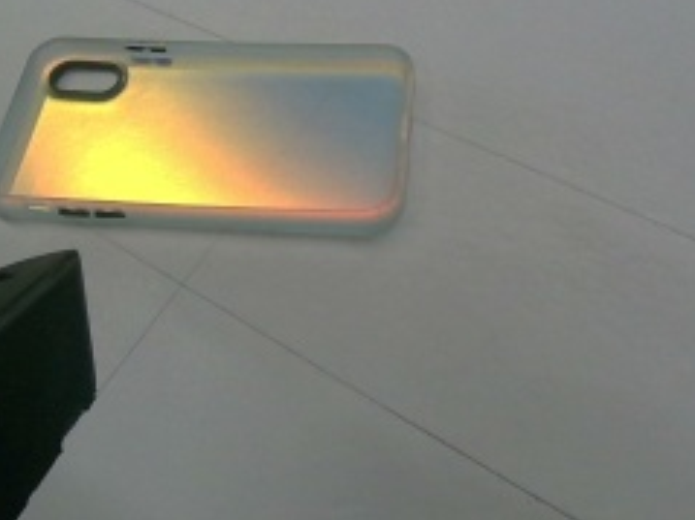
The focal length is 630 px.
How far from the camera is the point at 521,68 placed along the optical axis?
0.230 m

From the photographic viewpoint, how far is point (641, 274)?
19.3 centimetres

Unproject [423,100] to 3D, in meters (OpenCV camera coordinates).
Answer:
(0.027, -0.058, 0.228)

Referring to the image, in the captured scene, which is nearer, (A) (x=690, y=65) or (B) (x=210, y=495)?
(B) (x=210, y=495)

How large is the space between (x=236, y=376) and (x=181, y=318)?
0.027 meters

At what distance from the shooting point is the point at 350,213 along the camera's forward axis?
21.1 cm

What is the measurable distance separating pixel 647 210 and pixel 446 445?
99 millimetres

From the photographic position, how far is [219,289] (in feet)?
0.667

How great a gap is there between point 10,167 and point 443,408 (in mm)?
178

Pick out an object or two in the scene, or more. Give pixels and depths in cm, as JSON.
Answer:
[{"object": "case", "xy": [207, 140], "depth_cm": 22.8}]

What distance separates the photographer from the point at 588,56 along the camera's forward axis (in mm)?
230

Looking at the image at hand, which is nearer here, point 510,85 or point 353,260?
point 353,260

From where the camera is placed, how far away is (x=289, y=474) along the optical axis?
0.583ft

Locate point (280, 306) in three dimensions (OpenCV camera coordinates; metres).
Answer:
(-0.021, 0.015, 0.199)

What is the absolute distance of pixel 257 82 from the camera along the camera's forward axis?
0.238m

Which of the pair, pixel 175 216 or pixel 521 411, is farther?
pixel 175 216

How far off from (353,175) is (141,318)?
3.32 inches

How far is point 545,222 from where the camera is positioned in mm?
204
